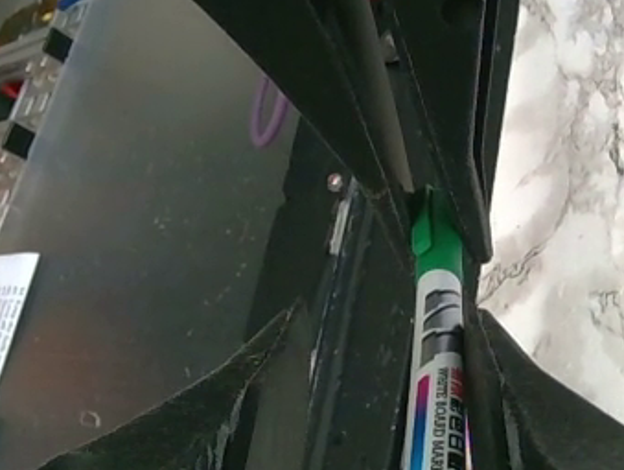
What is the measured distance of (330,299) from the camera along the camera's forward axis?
0.429 metres

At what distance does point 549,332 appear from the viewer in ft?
1.085

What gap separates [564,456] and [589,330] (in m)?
0.265

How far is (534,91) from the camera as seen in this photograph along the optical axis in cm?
39.2

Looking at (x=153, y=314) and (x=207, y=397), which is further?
(x=153, y=314)

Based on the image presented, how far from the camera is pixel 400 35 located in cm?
13.6

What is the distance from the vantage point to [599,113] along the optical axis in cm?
35.9

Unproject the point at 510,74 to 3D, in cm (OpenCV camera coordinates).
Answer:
(11.5, -9.3, 40.8)

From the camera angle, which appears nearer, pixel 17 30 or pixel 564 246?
pixel 564 246

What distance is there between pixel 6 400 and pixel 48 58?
0.379 m

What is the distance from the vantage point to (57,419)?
0.560 meters

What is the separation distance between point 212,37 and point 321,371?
1.128 ft

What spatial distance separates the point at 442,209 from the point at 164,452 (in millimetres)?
109

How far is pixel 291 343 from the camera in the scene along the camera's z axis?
0.411 feet

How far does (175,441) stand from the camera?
0.084 meters

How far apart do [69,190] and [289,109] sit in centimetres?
26.8

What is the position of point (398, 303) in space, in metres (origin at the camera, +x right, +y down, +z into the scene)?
(0.048, 0.038, 0.399)

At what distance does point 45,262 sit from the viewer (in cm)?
66.7

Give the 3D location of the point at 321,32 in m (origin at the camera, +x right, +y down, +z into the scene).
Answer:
(0.002, -0.037, 0.134)

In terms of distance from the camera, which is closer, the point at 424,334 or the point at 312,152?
the point at 424,334

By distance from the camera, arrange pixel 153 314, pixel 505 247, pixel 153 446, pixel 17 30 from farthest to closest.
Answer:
pixel 17 30 → pixel 153 314 → pixel 505 247 → pixel 153 446

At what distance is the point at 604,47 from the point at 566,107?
40 millimetres

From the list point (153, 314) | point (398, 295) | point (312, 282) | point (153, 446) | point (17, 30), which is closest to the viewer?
point (153, 446)
